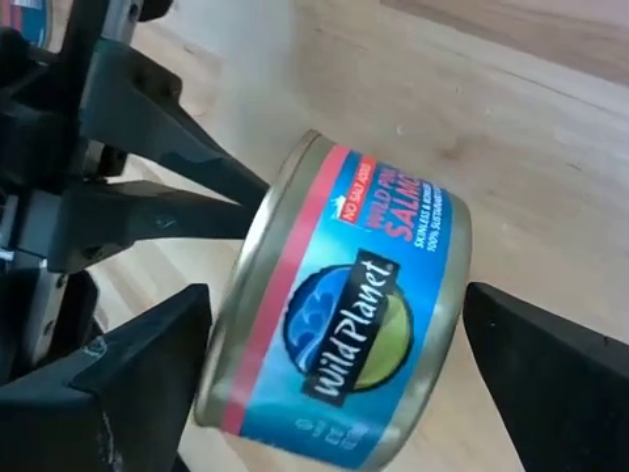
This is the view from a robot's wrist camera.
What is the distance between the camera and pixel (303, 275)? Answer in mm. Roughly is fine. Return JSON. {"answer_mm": 85}
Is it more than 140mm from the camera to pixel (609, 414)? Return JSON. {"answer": false}
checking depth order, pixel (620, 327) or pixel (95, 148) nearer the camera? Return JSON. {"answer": "pixel (620, 327)"}
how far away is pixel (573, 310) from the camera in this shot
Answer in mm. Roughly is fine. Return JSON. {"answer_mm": 121}
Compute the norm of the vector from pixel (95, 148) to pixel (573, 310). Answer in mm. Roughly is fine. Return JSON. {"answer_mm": 158}
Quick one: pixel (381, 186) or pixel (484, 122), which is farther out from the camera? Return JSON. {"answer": "pixel (484, 122)"}
